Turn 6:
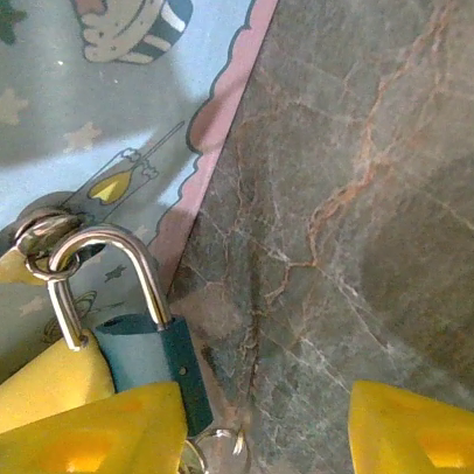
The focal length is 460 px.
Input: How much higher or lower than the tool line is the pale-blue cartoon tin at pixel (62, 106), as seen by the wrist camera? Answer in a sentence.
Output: Seen from the wrist camera, the pale-blue cartoon tin at pixel (62, 106) sits off the gripper axis vertically, at 59 mm up.
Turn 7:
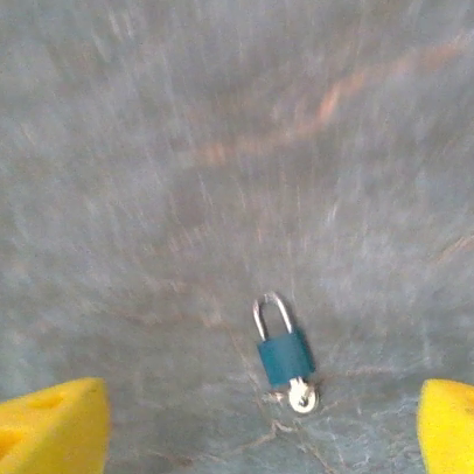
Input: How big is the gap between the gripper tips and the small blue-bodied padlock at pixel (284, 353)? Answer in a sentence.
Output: From the fingertips, the distance to the small blue-bodied padlock at pixel (284, 353) comes to 149 mm.
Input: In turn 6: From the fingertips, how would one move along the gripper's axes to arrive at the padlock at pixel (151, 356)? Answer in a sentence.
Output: The gripper-frame move from the fingertips to the padlock at pixel (151, 356) is 26 mm left, 1 mm up and 12 mm forward.
